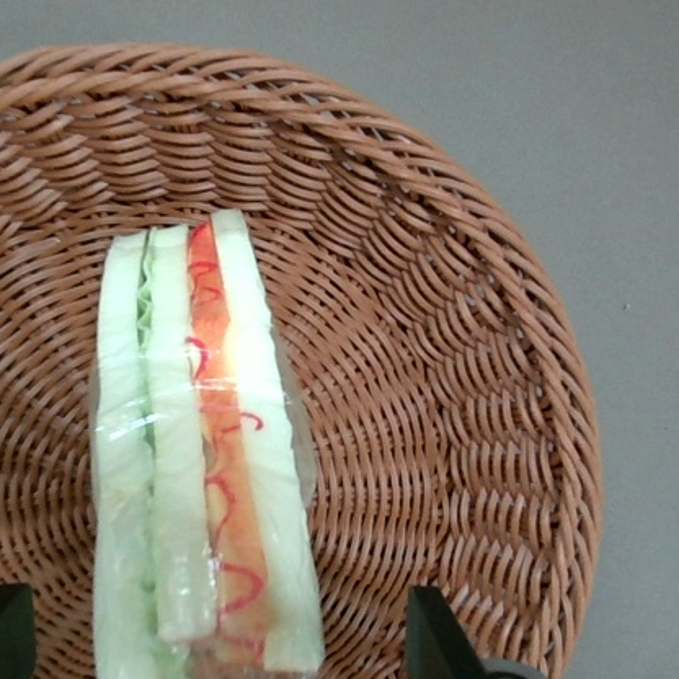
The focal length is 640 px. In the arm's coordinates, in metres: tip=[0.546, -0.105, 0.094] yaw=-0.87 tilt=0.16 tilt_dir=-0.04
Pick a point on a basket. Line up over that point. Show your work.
Basket: pixel (446, 403)
Going straight down, the gripper lands at: (225, 596)
Gap right in the picture ≈ 0.090 m
Gap up in the picture ≈ 0.043 m
Picture right, in the arm's axes = (cos(yaw), sin(yaw)) = (cos(-0.87), sin(-0.87)) = (0.645, -0.764)
Picture up, in the arm's axes = (-sin(yaw), cos(yaw)) = (0.764, 0.645)
Move = gap right × picture right + gap up × picture up = 0.090 × (0.645, -0.764) + 0.043 × (0.764, 0.645) = (0.091, -0.041) m
Goal = tip + move = (0.546, -0.105) + (0.091, -0.041) = (0.637, -0.146) m
Distance to move = √(0.091² + (-0.041)²) = 0.100 m
Lined up already (within 0.02 m)? 0.100 ≥ 0.02, so no
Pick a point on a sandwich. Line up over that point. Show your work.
Sandwich: pixel (203, 485)
Going straight down, the gripper lands at: (225, 596)
Gap right in the picture ≈ -0.005 m
Gap up in the picture ≈ 0.032 m
Picture right, in the arm's axes = (cos(yaw), sin(yaw)) = (cos(-0.87), sin(-0.87)) = (0.645, -0.764)
Picture up, in the arm's axes = (-sin(yaw), cos(yaw)) = (0.764, 0.645)
Move = gap right × picture right + gap up × picture up = -0.005 × (0.645, -0.764) + 0.032 × (0.764, 0.645) = (0.021, 0.024) m
Goal = tip + move = (0.546, -0.105) + (0.021, 0.024) = (0.567, -0.081) m
Distance to move = √(0.021² + 0.024²) = 0.032 m
Lined up already (within 0.02 m)? 0.032 ≥ 0.02, so no
